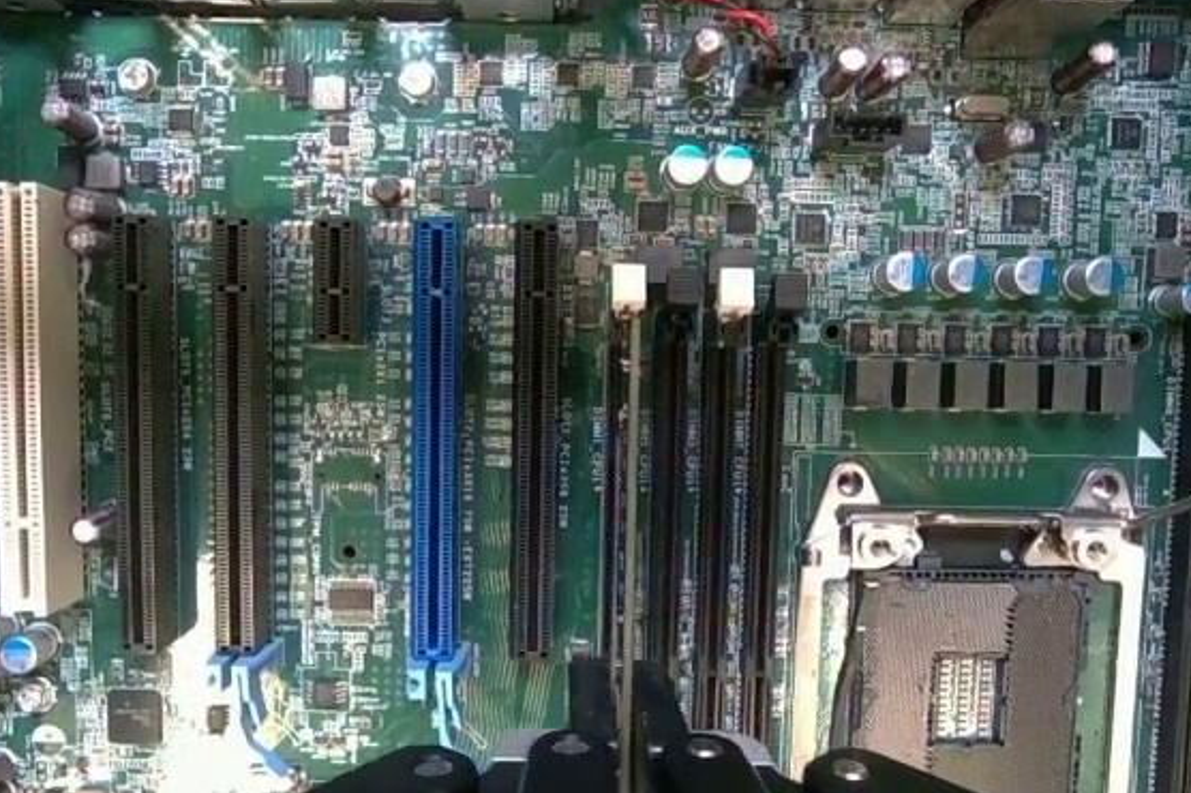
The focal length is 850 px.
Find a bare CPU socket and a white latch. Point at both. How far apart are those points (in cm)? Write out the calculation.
Bare CPU socket: at (962, 656), depth ≈ 18.2 cm
White latch: at (626, 288), depth ≈ 16.2 cm
Difference across the image ≈ 10.7 cm
Depth difference = 18.2 − 16.2 = 2.0 cm
Straight-line distance = √(difference across the image² + depth difference²) = √(10.7² + 2.0²) = 10.9 cm
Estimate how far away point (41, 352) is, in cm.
16.4
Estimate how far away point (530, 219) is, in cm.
17.1
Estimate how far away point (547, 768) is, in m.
0.104
